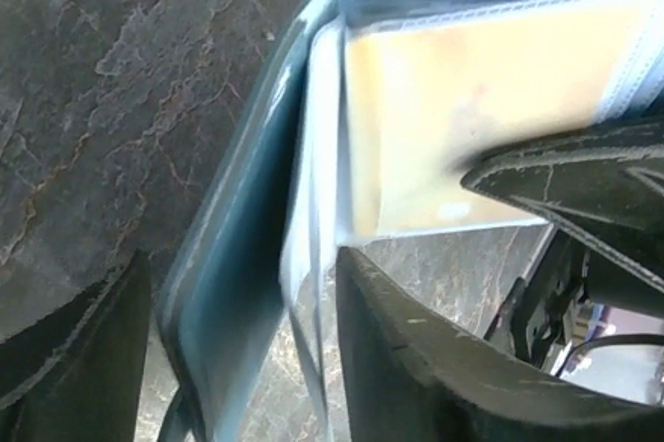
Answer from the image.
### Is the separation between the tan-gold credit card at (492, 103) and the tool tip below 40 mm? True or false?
False

